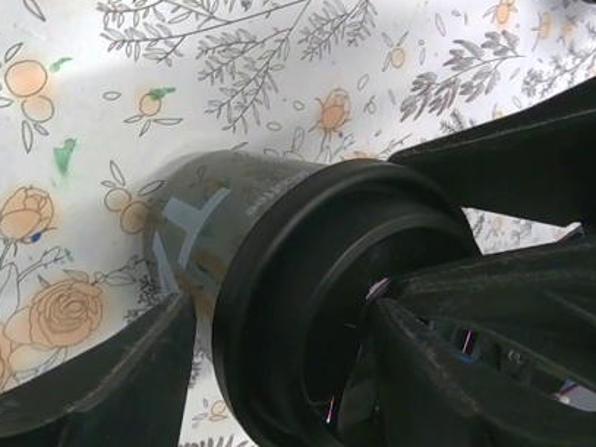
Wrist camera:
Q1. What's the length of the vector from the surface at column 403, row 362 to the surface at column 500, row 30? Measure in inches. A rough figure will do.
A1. 11 inches

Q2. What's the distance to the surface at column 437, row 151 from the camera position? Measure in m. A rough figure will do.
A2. 0.16 meters

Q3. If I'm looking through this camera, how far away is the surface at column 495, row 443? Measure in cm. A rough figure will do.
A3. 6 centimeters

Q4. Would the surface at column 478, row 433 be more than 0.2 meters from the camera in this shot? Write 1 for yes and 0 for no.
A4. 0

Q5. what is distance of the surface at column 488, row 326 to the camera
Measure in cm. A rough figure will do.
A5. 16 centimeters

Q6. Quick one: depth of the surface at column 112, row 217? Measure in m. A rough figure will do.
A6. 0.21 meters

